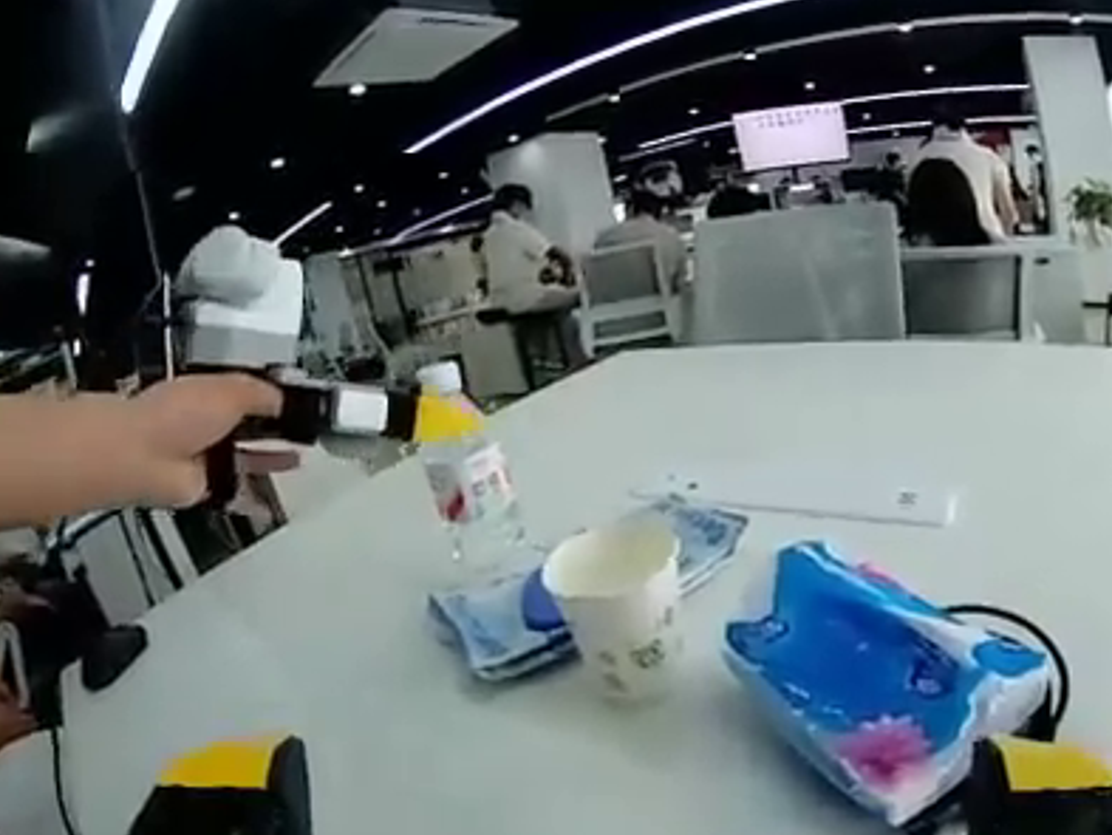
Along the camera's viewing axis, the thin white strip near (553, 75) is 3.975 metres out.
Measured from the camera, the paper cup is 0.295 metres away.
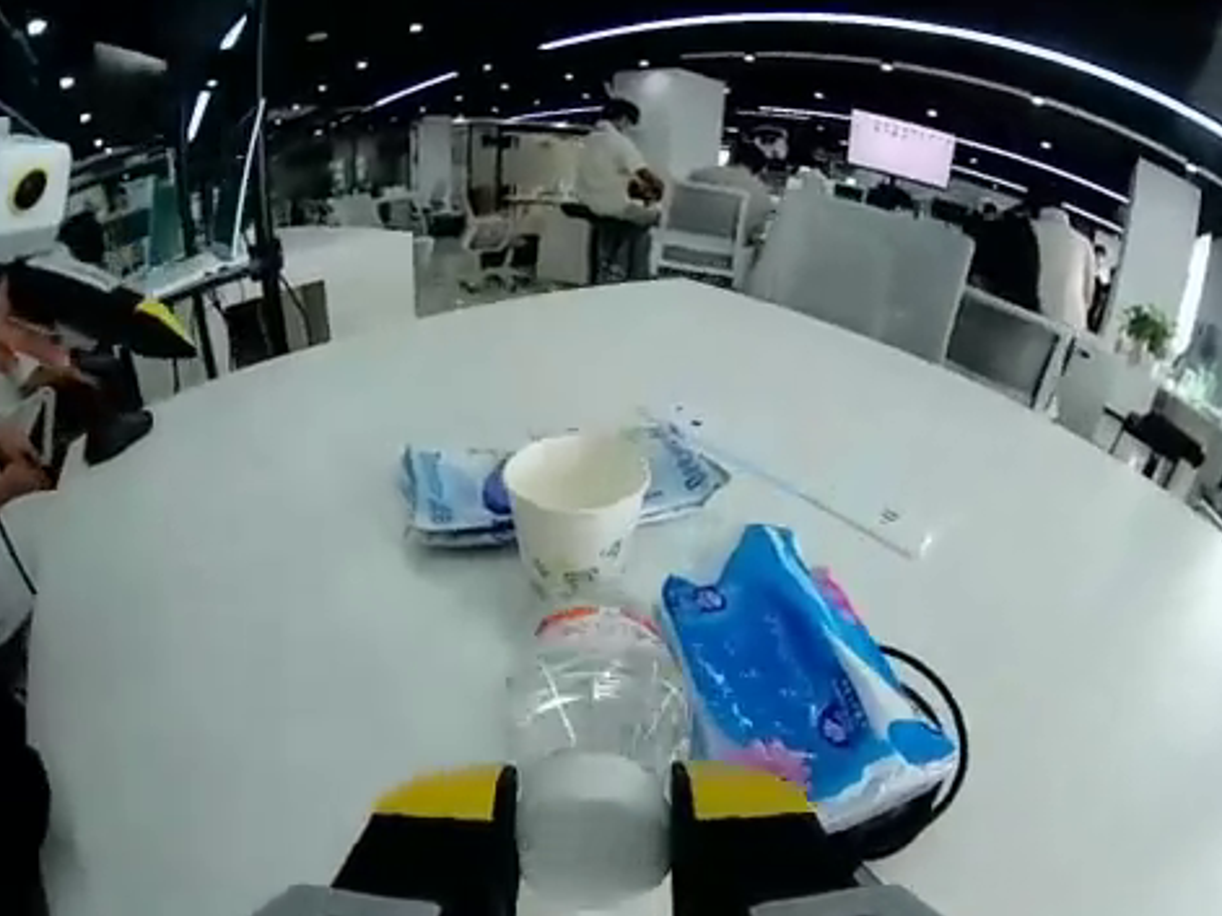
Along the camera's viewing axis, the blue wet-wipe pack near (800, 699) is 0.200 metres out.
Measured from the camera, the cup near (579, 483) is 0.302 metres away.
